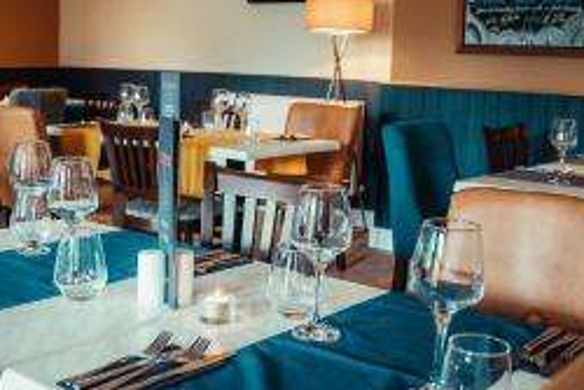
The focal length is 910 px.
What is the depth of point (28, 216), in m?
2.160
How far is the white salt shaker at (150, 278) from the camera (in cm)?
173.5
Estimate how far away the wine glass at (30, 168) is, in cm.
232.2
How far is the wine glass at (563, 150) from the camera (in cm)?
396.1
